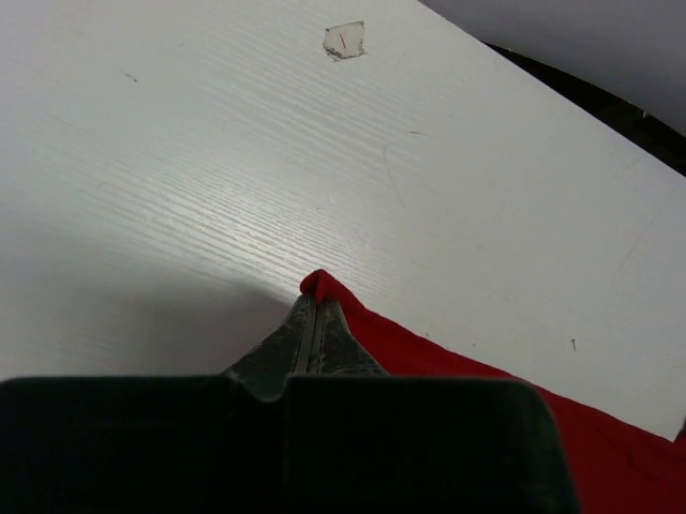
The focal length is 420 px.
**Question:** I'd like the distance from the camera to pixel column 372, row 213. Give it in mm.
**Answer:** around 257 millimetres

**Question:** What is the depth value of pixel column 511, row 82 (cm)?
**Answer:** around 29.2 centimetres

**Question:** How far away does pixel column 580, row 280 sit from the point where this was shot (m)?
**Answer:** around 0.312 metres

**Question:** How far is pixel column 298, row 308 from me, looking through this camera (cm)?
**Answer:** around 12.9 centimetres

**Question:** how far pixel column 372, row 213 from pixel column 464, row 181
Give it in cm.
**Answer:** around 7.1 centimetres

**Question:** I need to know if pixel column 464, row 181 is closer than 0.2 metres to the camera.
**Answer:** no

